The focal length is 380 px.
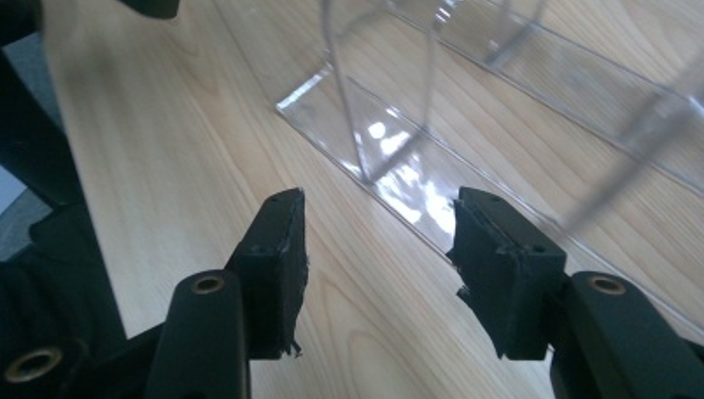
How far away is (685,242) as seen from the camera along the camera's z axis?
16.8 centimetres

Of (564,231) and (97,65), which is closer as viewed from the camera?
(564,231)

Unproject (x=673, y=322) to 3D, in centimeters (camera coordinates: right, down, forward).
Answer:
(13.2, 5.1, 15.7)

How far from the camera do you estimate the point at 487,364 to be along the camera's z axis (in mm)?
161

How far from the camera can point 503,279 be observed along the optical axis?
7.6cm

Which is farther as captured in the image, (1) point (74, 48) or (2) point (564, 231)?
(1) point (74, 48)

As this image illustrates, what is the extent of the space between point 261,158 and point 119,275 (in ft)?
0.33

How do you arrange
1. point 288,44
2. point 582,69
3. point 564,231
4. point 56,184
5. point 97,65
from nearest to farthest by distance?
point 564,231, point 582,69, point 288,44, point 97,65, point 56,184

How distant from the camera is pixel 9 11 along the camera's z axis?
269 millimetres

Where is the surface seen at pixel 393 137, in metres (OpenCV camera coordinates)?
(0.023, -0.034, 0.210)

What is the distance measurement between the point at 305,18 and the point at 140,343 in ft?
0.79

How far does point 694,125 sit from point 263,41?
0.25 meters

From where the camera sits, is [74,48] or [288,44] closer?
[288,44]

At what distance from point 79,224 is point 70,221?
0.01m

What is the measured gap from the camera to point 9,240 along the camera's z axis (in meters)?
0.93

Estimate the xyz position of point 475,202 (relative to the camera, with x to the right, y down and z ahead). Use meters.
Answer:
(0.030, 0.001, 0.093)

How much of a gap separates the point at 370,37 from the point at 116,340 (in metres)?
0.28

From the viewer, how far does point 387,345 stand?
0.556 feet

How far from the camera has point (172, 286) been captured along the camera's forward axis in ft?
0.64

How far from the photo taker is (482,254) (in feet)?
0.28

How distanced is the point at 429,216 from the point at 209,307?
0.463 ft

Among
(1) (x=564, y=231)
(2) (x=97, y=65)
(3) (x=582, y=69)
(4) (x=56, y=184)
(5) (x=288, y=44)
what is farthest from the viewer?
(4) (x=56, y=184)

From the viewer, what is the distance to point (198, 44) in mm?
261
